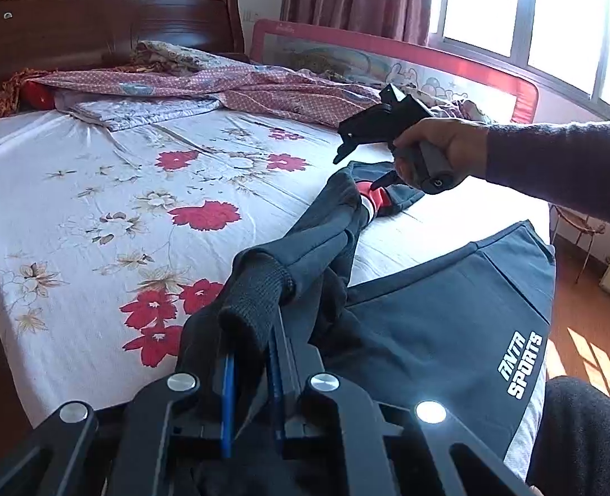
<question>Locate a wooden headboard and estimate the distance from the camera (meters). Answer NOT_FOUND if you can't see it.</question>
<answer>column 94, row 18, 1.227 meters</answer>
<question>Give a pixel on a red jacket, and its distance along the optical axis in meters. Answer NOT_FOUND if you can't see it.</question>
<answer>NOT_FOUND</answer>
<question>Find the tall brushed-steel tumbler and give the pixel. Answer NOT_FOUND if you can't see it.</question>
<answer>NOT_FOUND</answer>
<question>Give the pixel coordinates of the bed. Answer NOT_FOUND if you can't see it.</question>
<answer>column 68, row 214</answer>
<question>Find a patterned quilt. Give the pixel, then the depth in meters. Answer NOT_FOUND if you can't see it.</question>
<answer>column 247, row 90, 1.145 meters</answer>
